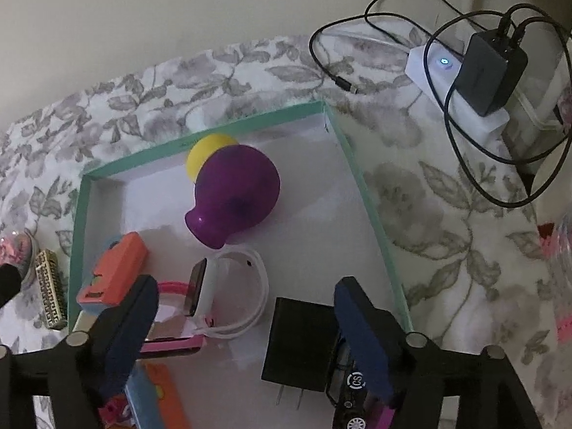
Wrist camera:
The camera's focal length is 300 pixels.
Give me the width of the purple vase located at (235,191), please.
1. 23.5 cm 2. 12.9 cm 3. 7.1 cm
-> 3. 7.1 cm
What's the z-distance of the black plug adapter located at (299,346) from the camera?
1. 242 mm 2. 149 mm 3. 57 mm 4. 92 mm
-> 2. 149 mm
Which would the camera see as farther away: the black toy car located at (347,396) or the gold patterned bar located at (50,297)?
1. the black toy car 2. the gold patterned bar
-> 2. the gold patterned bar
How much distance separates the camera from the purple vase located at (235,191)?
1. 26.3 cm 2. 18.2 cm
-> 2. 18.2 cm
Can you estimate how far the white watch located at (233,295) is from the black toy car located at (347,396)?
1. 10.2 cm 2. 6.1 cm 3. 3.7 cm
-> 1. 10.2 cm
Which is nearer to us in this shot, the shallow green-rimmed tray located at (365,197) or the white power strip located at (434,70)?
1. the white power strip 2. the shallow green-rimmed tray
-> 2. the shallow green-rimmed tray
